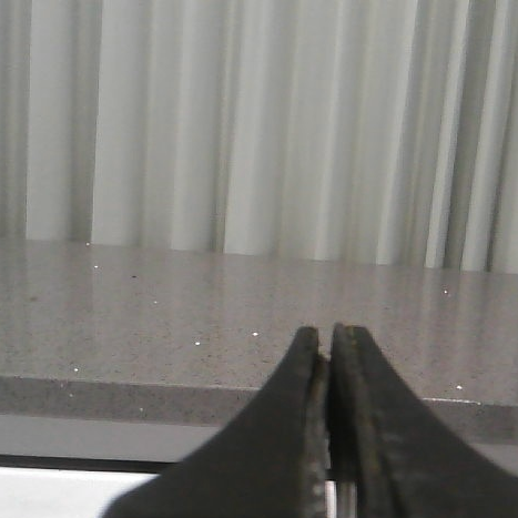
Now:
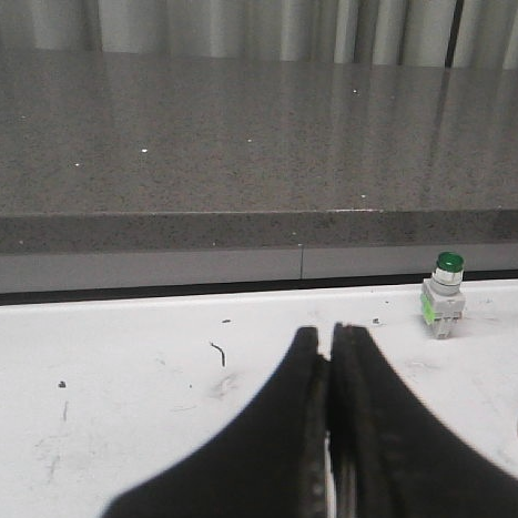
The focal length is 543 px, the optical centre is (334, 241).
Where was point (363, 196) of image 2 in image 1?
[458, 388]
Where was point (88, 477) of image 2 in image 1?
out of view
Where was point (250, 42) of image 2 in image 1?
[349, 248]
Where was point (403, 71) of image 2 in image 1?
[491, 277]
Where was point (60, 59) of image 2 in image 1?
[189, 257]
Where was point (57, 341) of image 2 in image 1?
hidden
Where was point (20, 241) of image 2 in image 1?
[140, 407]
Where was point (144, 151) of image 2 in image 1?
[254, 334]
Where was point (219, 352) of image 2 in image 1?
out of view
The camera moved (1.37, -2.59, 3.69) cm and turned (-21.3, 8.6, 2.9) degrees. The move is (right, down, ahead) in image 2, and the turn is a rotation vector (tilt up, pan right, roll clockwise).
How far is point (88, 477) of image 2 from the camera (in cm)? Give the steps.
Same point in image 1: out of view, so can't triangulate
Depth ≈ 37.2 cm
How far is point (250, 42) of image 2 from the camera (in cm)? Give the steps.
Same point in image 1: (349, 248)
Lens distortion: small
Corrected for the turn = (349, 248) rotated by (21.3, -8.6, -2.9) degrees = (259, 38)
Parallax in x = 259 - 250 = 9 px, too small to triangulate
Depth ≈ 110.7 cm
